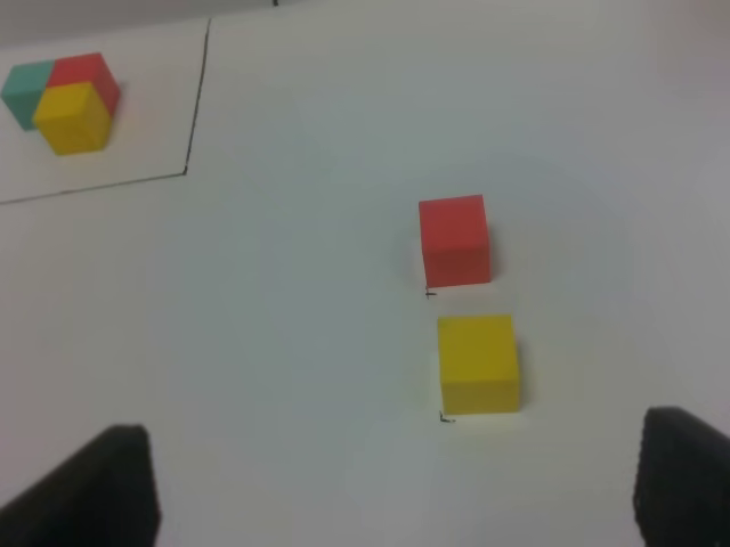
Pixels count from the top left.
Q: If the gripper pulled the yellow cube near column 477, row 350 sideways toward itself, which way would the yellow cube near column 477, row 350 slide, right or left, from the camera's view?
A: left
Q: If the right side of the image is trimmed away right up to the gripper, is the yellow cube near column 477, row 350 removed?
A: yes
